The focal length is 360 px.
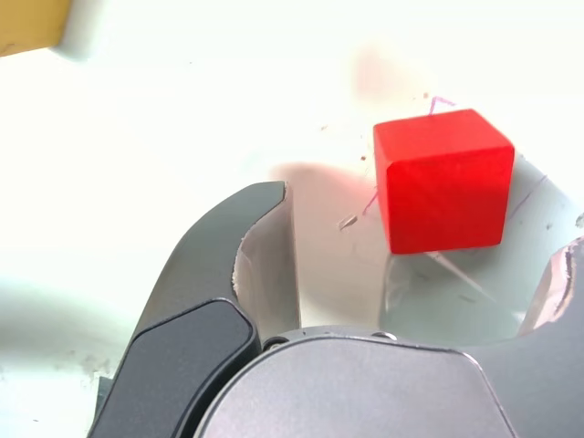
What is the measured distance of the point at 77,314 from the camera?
0.790 ft

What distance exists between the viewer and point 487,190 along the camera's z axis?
0.371ft

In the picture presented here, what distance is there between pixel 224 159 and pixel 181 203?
0.036 meters

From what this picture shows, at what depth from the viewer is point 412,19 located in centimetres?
12.5

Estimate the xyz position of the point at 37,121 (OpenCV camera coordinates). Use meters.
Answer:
(-0.117, -0.045, 0.163)

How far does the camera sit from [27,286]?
0.230 m

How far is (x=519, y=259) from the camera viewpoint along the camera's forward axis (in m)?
0.177

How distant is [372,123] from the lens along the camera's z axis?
147mm

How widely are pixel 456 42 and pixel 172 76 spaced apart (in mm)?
109

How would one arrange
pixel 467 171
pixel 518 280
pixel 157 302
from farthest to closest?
pixel 518 280 → pixel 467 171 → pixel 157 302

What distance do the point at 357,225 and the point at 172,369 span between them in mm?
127

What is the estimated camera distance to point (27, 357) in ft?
0.903

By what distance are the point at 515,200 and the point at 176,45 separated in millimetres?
159

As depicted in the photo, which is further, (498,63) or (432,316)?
(432,316)

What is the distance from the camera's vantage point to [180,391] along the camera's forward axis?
0.059 metres

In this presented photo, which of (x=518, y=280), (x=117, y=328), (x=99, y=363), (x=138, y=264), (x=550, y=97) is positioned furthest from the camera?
(x=99, y=363)

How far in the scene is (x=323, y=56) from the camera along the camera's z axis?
13.4 centimetres

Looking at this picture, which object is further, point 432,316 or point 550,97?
point 432,316

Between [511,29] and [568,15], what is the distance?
1.8cm

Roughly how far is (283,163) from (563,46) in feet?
0.367

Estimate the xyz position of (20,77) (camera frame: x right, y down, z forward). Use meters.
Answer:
(-0.116, -0.062, 0.153)

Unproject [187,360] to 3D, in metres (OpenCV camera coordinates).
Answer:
(-0.018, 0.025, 0.064)

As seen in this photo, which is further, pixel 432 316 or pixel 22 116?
pixel 432 316
